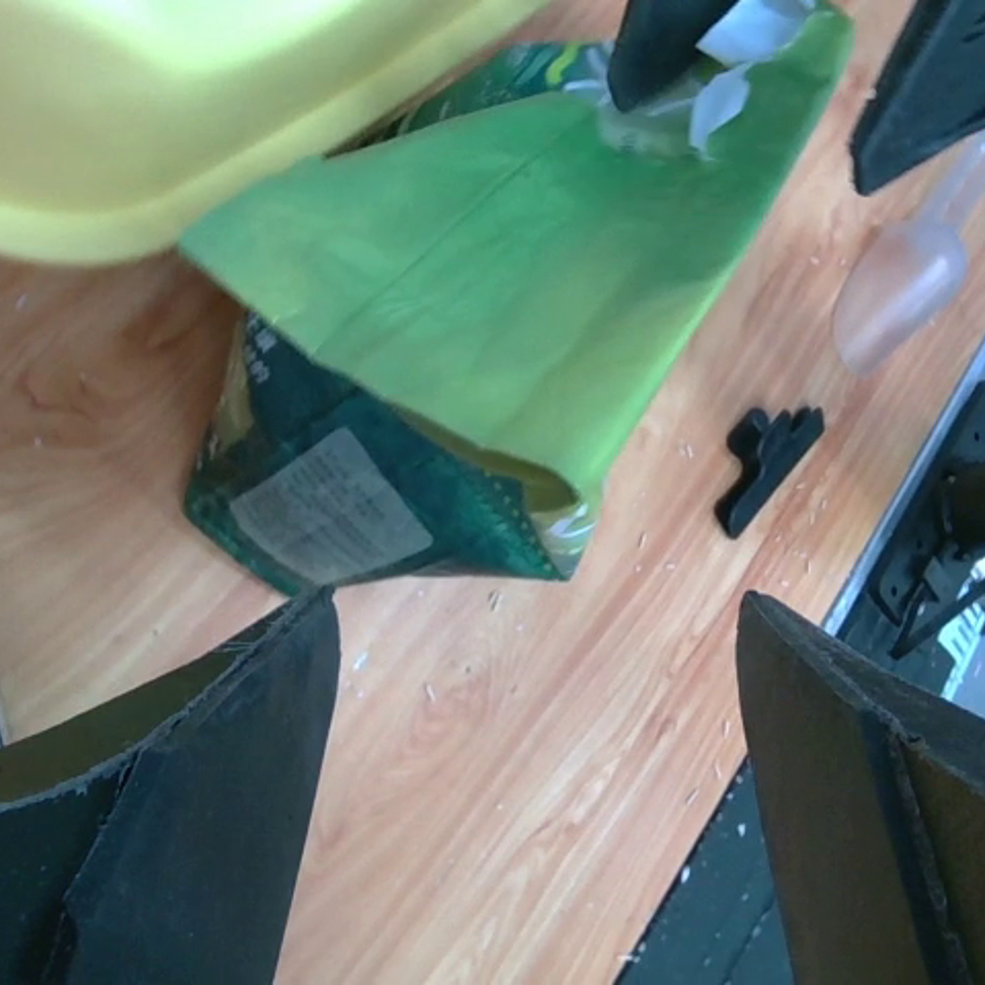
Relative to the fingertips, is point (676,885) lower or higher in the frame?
In the frame, point (676,885) appears lower than the fingertips.
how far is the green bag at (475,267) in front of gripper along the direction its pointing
Something like 9.2 centimeters.
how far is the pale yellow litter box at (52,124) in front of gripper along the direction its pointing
Something like 11.4 centimeters.
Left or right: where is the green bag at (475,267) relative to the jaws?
From what I can see, left.
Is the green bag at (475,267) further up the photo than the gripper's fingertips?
Yes.
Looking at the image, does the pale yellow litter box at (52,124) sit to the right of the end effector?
no
